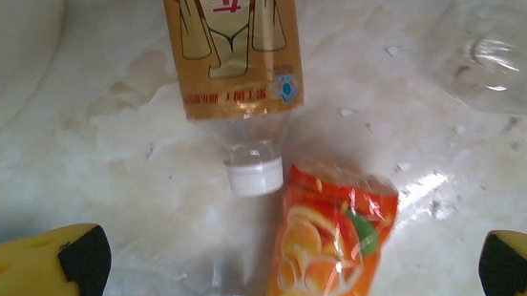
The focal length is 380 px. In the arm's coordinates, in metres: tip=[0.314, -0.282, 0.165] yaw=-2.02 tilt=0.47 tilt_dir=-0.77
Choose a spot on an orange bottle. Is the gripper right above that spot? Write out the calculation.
Orange bottle: pixel (339, 210)
Where the gripper would land: (262, 172)
Offset right in the picture ≈ 0.038 m
Offset up in the picture ≈ -0.018 m
Picture right, in the arm's axes = (cos(yaw), sin(yaw)) = (cos(-2.02), sin(-2.02)) = (-0.434, -0.901)
Picture up, in the arm's axes = (-sin(yaw), cos(yaw)) = (0.901, -0.434)
Move = offset right * picture right + offset up * picture up = 0.038 * (-0.434, -0.901) + (-0.018) * (0.901, -0.434) = (-0.033, -0.026) m
Target = tip + move = (0.314, -0.282) + (-0.033, -0.026) = (0.281, -0.308) m
Distance to move = sqrt((-0.033)^2 + (-0.026)^2) = 0.042 m
Lined up (within 0.02 m)? 0.042 >= 0.02, so no
